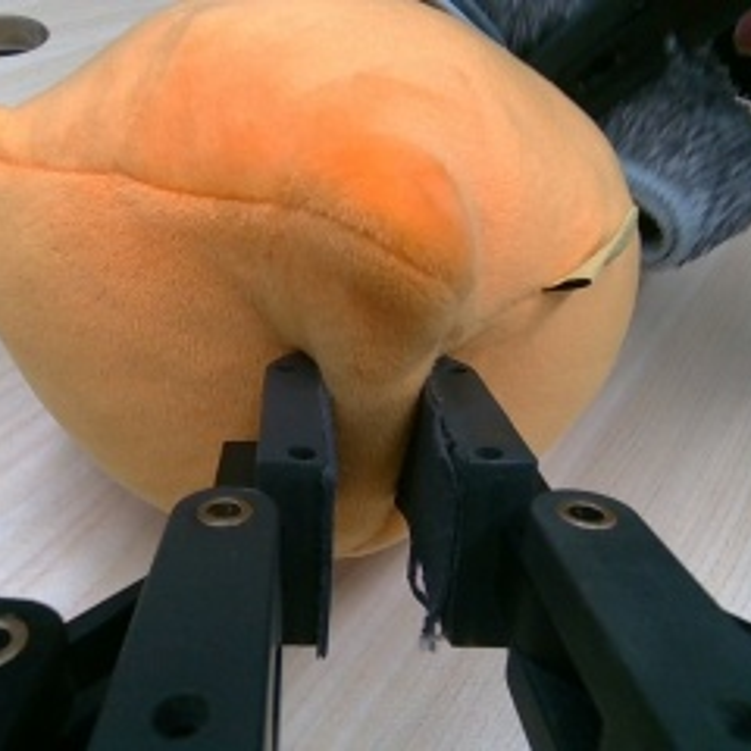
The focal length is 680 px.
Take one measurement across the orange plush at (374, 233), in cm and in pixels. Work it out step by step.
Real size ~ 10.7 cm
Endpoints: (33, 386), (598, 133)
Size in pixels = sqrt((598 - 33)**2 + (386 - 133)**2) = 619 px
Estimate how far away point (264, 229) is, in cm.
8.7
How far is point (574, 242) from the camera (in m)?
0.101
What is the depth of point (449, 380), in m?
0.095
